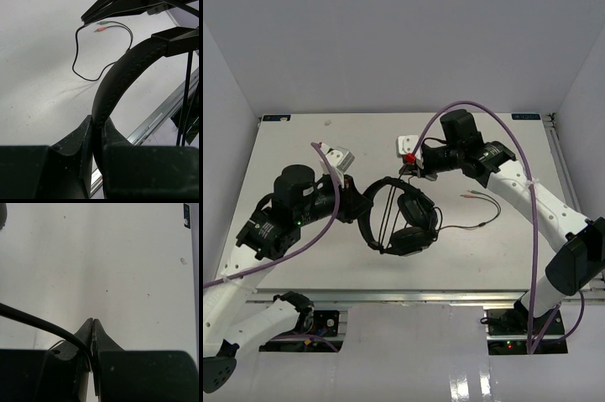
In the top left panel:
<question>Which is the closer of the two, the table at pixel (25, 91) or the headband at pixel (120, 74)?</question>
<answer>headband</answer>
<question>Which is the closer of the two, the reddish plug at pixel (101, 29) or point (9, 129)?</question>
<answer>point (9, 129)</answer>
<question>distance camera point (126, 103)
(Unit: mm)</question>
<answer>488</answer>
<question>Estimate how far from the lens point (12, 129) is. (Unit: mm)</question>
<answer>375</answer>
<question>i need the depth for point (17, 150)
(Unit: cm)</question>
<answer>3.3</answer>
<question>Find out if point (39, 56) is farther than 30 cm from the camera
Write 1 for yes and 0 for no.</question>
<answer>1</answer>
